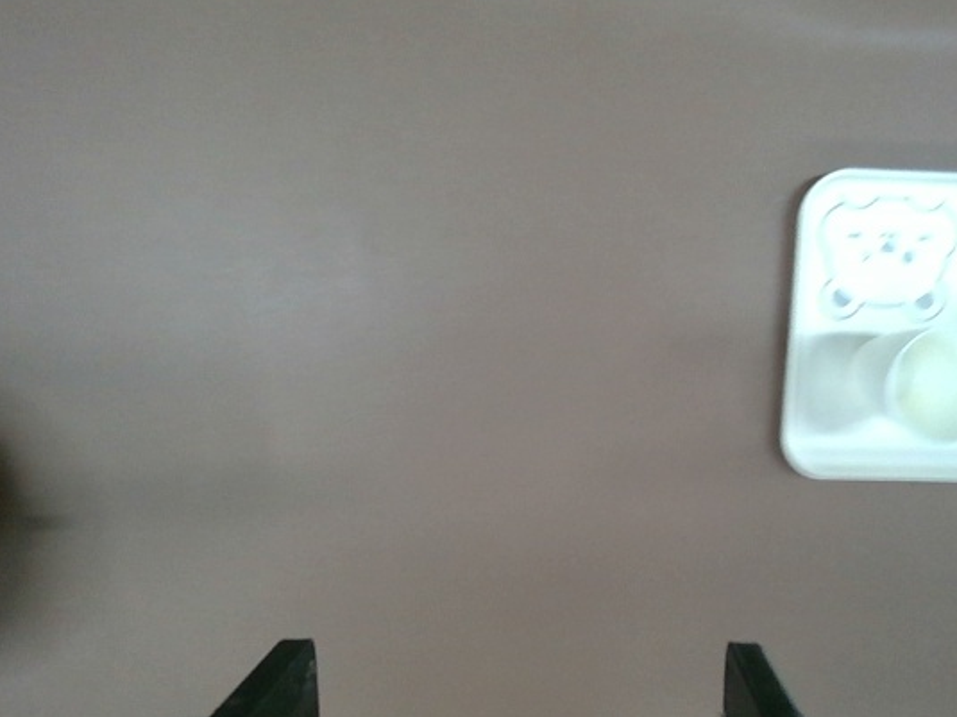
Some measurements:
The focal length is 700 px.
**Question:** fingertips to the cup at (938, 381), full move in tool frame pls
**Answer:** right by 266 mm / up by 59 mm / forward by 314 mm

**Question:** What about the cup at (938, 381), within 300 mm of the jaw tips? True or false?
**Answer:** false

